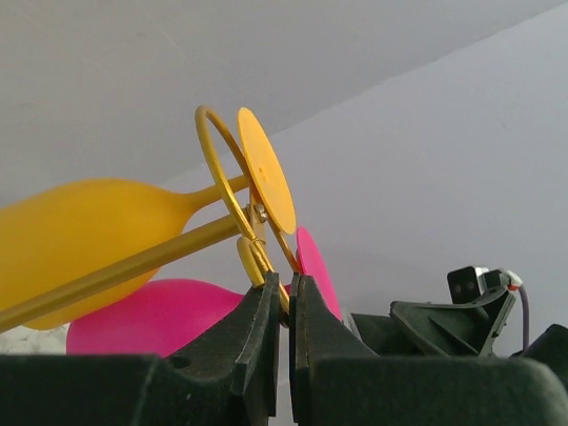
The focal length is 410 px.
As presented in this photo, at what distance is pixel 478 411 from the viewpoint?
1.17 inches

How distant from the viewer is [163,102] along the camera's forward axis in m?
0.429

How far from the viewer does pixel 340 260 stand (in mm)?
587

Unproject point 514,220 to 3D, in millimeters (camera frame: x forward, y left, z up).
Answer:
(542, -314, -10)

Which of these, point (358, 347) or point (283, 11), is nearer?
point (358, 347)

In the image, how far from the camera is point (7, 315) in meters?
0.207

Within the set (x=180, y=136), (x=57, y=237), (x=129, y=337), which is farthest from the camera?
(x=180, y=136)

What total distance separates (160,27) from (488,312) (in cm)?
35.8

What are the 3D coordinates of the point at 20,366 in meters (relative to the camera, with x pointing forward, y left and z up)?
(0.034, 0.022, -0.013)

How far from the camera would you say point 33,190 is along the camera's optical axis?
49.6 centimetres

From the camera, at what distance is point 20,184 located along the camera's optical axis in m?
0.471

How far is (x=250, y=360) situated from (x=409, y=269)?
529 millimetres

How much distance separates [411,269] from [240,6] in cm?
39.6

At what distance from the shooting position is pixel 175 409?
0.039m

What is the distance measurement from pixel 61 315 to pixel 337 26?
1.165ft

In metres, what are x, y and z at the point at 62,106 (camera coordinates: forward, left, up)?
(0.370, 0.192, 0.092)

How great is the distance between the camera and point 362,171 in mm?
593

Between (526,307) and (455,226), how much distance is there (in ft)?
0.454

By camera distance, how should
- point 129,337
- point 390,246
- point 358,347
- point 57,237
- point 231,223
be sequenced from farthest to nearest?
point 390,246, point 129,337, point 57,237, point 231,223, point 358,347

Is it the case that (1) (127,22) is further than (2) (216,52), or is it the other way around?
(2) (216,52)

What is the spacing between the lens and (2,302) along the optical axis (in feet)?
0.738

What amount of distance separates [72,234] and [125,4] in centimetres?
16.6

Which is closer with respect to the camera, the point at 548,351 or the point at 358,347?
the point at 358,347
